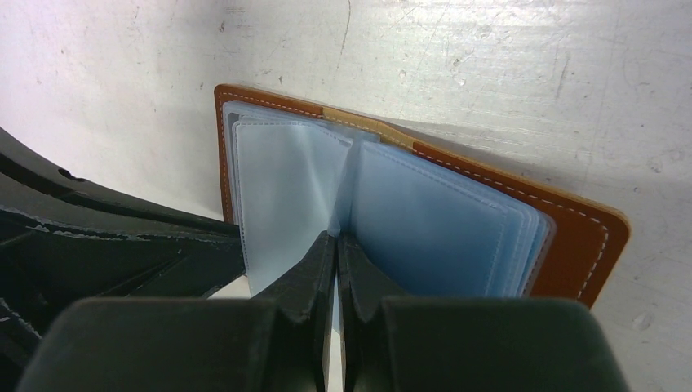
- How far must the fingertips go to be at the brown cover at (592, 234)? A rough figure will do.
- 9 cm
